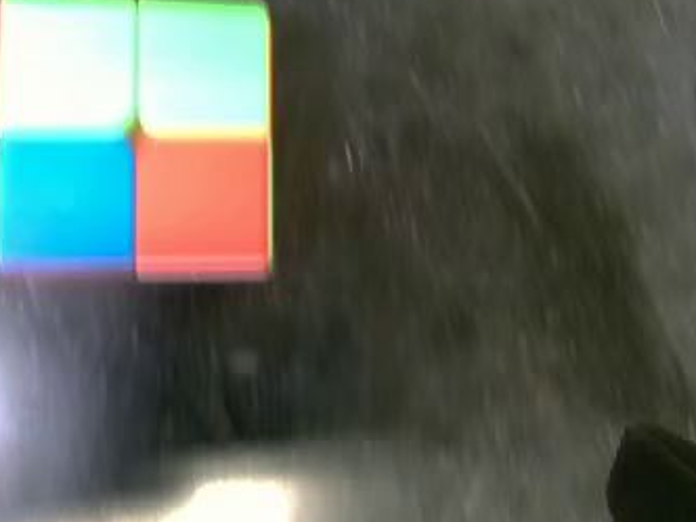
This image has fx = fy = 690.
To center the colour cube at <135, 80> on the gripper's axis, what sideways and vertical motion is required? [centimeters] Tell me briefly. It's 2.9 cm to the left and 3.8 cm up.
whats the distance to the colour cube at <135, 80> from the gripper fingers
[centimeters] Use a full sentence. The gap from the gripper tips to the colour cube at <135, 80> is around 6.7 cm.
